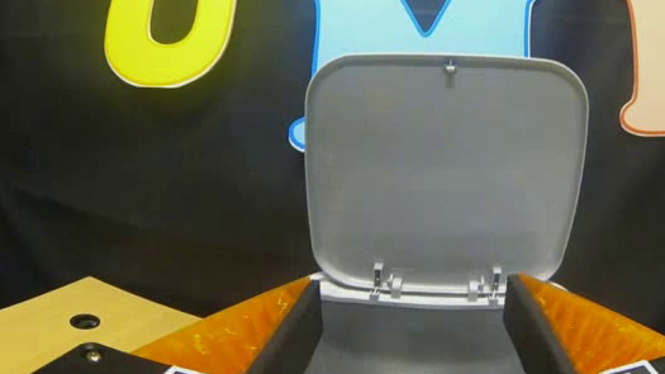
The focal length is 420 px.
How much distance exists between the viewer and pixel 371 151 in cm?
26.9

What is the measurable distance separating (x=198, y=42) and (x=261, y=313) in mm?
527

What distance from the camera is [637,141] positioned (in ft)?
1.48

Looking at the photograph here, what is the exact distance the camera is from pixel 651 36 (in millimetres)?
406

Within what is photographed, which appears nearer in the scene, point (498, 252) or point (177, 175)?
point (498, 252)

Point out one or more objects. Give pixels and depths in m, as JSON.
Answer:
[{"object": "raised lid", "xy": [447, 169], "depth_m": 0.263}]

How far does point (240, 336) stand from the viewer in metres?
0.11

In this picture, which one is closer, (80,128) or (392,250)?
(392,250)

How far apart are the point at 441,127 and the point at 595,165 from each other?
36.7cm

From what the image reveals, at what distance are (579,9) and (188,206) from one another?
2.211 feet

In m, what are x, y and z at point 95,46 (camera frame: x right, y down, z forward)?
(-0.432, -0.242, 0.576)

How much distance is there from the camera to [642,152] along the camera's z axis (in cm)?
45.3

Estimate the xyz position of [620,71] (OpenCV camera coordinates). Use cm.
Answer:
(39.9, -16.9, 43.3)

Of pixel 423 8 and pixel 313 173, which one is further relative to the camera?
pixel 423 8

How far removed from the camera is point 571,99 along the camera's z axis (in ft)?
0.74

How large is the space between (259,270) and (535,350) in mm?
548

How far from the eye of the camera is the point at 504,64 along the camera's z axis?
0.23 meters

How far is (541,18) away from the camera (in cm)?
44.0
